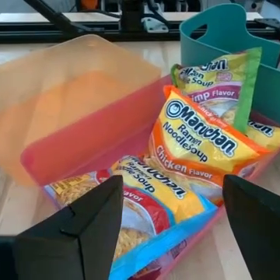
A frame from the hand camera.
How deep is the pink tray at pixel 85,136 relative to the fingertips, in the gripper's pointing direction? 19.6 centimetres
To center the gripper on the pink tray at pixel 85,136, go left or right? Left
